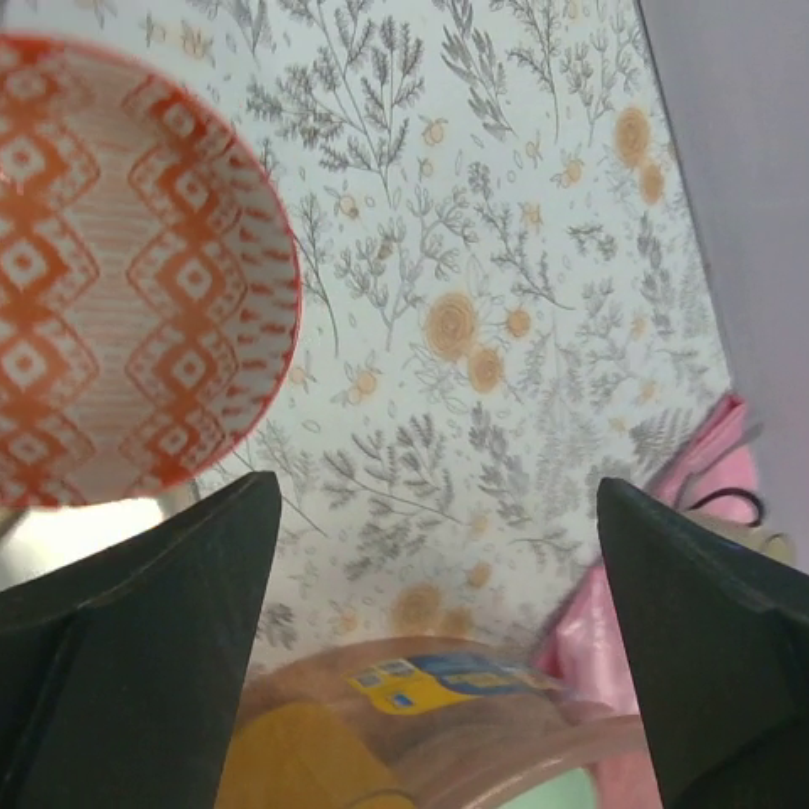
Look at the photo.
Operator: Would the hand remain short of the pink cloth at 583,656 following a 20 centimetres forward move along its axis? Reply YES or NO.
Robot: NO
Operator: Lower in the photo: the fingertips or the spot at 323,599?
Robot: the spot at 323,599
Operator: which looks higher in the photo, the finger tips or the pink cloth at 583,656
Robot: the finger tips
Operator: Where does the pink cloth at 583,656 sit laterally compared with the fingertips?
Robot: right 11.3 centimetres
